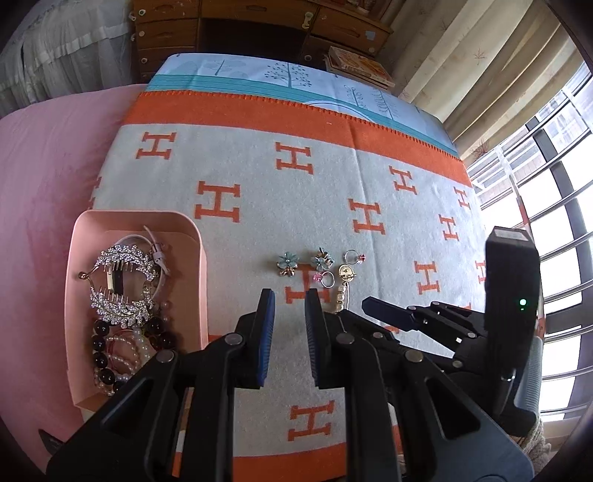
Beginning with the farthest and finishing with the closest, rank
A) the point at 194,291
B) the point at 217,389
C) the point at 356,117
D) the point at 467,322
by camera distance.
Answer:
the point at 356,117, the point at 194,291, the point at 467,322, the point at 217,389

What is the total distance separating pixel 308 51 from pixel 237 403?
118.4 cm

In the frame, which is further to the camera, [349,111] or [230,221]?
[349,111]

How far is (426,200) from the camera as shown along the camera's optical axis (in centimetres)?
31.5

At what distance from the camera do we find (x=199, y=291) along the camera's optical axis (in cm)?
15.0

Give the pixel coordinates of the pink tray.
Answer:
(193, 237)

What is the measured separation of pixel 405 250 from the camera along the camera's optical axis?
26.7cm

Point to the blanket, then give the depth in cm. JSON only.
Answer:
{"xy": [333, 178], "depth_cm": 27.5}

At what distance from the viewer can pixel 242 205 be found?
0.758ft

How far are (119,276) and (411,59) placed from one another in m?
1.076

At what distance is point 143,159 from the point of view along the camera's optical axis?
0.715 ft

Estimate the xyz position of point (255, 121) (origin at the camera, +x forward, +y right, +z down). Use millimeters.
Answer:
(277, -47, -149)

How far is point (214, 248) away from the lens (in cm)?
20.8

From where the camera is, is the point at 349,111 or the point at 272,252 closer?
the point at 272,252

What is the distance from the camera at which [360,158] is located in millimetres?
302

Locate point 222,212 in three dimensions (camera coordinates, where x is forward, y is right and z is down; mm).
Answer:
(223, -69, -20)

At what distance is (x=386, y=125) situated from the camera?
361mm

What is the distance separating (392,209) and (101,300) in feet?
1.109

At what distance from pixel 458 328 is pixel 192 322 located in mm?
222
